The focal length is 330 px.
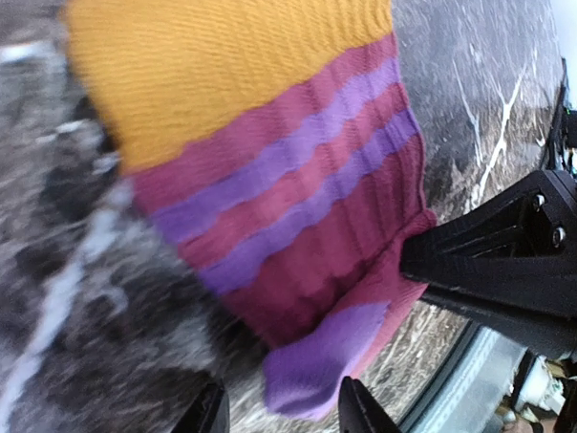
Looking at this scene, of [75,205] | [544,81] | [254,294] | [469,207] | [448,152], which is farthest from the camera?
[544,81]

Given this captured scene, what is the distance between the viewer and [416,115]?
0.425 ft

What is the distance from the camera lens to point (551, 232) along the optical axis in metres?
0.10

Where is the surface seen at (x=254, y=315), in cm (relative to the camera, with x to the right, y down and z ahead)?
(-1.0, 3.0, 9.6)

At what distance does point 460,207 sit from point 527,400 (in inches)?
37.85

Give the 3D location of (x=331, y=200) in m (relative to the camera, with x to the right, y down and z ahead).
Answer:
(0.013, -0.005, 0.100)

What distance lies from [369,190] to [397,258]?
2.8 cm

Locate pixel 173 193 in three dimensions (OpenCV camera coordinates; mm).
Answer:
(-27, -6, 75)

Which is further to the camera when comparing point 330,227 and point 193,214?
point 330,227

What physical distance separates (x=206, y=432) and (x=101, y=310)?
0.04 metres

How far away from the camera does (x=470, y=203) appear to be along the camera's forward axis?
18.0cm

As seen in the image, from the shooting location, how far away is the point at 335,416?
139mm

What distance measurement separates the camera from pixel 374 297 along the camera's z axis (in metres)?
0.11

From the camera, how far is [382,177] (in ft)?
0.36

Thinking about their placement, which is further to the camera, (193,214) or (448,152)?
(448,152)

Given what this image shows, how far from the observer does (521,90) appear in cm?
22.7

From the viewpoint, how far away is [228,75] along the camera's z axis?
7.6 cm

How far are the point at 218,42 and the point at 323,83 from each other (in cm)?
3.4

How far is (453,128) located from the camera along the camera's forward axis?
151 mm

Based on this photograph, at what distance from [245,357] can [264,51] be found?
9.2cm

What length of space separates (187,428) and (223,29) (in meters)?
0.10

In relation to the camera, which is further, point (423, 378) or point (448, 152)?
point (423, 378)

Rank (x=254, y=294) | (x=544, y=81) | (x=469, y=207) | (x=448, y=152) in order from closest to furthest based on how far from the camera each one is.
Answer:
(x=254, y=294)
(x=448, y=152)
(x=469, y=207)
(x=544, y=81)
